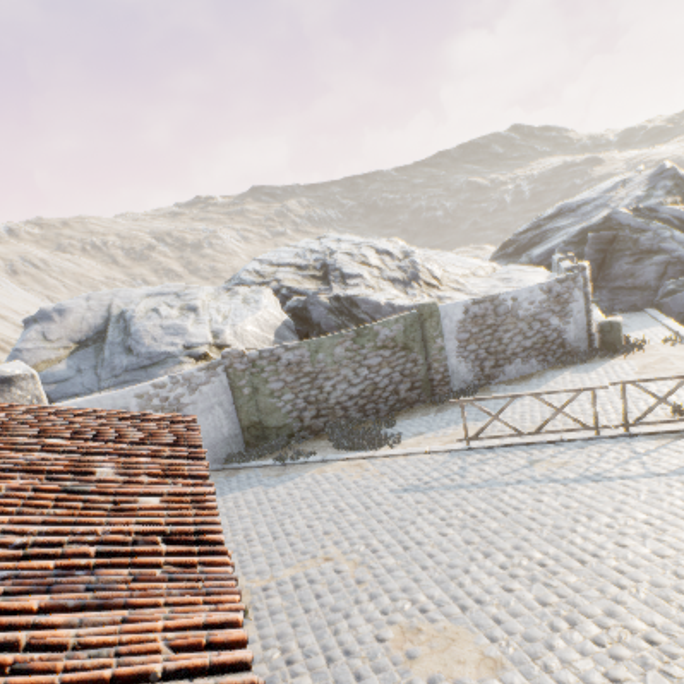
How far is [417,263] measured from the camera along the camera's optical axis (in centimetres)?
2721

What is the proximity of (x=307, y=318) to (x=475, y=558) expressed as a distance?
13438 millimetres

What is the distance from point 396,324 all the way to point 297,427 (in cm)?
452

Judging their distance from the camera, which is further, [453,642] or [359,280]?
[359,280]

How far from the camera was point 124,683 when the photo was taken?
2346mm

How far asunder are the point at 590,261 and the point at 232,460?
21.6 meters

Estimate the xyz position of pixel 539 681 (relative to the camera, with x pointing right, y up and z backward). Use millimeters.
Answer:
(2233, -3844, -5787)

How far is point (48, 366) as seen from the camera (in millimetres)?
18000

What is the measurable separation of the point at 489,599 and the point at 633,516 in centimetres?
314

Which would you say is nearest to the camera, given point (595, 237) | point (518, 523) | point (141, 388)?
point (518, 523)

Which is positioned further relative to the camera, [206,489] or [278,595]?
[278,595]

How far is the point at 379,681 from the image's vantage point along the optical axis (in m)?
6.23

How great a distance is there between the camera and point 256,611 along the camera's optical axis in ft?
26.9

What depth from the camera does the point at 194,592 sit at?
3.23m

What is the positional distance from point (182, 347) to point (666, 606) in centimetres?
1428

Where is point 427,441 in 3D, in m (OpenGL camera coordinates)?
(2.27, -2.70, -14.40)

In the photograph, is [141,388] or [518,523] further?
[141,388]

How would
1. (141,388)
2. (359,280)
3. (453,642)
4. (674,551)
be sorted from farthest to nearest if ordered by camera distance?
(359,280) > (141,388) > (674,551) > (453,642)

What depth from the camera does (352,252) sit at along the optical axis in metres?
28.0

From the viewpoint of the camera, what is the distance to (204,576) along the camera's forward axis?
11.3 ft

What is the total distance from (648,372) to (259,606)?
1362 cm

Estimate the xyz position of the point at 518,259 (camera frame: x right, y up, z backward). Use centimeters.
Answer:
(1159, 518, -3729)

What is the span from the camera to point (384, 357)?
1757cm
